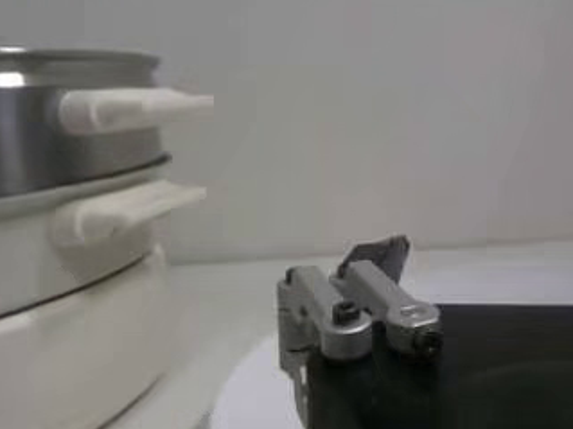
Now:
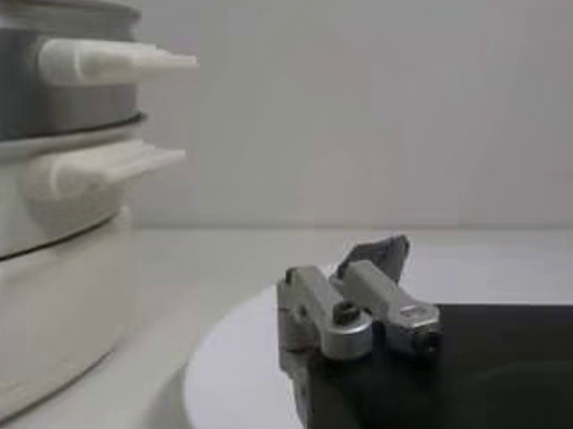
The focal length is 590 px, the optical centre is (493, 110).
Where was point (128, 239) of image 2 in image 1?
[161, 277]
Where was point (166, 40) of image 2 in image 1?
[196, 82]
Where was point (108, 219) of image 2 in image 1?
[139, 260]
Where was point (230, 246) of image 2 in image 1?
[269, 277]
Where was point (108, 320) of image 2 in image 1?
[145, 357]
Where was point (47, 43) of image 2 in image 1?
[65, 96]
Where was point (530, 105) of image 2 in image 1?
[554, 114]
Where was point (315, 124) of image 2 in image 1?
[343, 151]
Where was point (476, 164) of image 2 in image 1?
[505, 178]
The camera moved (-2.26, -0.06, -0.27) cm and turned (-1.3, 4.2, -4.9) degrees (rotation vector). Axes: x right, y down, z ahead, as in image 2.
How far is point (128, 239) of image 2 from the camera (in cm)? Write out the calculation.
Same point in image 1: (161, 277)
Lens distortion: small
Without the rotation = (161, 277) rotated by (1.3, -4.2, 4.9) degrees = (90, 238)
Parallax in x = 90 - 128 = -38 px
Pixels from centre = 90 - 493 = -403 px
Depth = (focal length × move right - pixels from centre × move ahead) / parallax = (590 × (-2.26) - (-403) × (-0.27)) / (-38) = (-1333.4 - 108.81) / (-38) = -1442.21 / (-38) = 38.0 cm
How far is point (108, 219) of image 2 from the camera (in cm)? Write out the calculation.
Same point in image 1: (139, 260)
Lens distortion: small
Without the rotation = (139, 260) rotated by (1.3, -4.2, 4.9) degrees = (68, 219)
Parallax in x = 68 - 108 = -40 px
Pixels from centre = 68 - 493 = -425 px
Depth = (focal length × move right - pixels from centre × move ahead) / parallax = (590 × (-2.26) - (-425) × (-0.27)) / (-40) = (-1333.4 - 114.75) / (-40) = -1448.15 / (-40) = 36.2 cm
